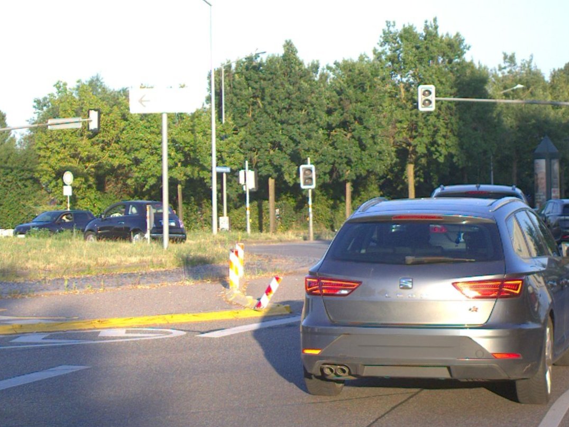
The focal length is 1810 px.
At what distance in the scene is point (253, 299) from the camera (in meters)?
22.5

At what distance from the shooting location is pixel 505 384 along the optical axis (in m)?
11.7

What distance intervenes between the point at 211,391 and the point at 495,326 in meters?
2.56

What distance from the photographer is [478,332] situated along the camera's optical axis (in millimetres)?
11702

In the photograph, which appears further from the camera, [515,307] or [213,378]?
[213,378]

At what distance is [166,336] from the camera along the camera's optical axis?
1755 cm

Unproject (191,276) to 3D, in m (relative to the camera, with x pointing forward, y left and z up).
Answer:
(26.69, 1.37, -0.92)

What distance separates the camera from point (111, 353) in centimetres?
1595

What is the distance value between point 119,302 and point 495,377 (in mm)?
10977

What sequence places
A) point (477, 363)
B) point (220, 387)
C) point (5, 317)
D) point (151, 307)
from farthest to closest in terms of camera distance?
point (151, 307) > point (5, 317) > point (220, 387) > point (477, 363)

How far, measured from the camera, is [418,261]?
11.8m

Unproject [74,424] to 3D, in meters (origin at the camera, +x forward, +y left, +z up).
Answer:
(11.39, 1.32, -1.32)

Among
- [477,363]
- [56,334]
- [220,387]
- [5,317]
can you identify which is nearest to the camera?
[477,363]

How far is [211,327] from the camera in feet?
61.0

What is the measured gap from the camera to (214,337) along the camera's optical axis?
17.7m

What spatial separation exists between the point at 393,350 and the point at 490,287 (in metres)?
0.75

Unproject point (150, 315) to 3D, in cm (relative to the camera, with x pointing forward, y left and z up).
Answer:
(1903, 140, -107)

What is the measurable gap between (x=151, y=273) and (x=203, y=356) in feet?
37.4

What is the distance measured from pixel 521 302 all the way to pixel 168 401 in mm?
2560

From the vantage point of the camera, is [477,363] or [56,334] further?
[56,334]

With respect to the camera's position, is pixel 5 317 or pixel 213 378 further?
pixel 5 317

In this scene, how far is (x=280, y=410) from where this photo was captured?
12471mm

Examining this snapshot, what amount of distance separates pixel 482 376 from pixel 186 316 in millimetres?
7973
